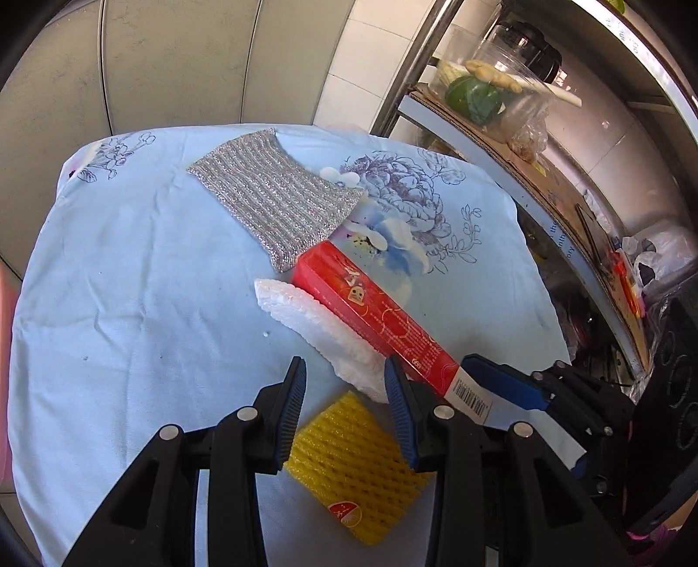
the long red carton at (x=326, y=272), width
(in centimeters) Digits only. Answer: 2.4
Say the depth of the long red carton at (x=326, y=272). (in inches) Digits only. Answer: 5.3
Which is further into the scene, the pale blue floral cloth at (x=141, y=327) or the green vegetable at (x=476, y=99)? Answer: green vegetable
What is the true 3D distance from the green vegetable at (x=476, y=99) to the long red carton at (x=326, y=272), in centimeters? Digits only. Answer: 42.2
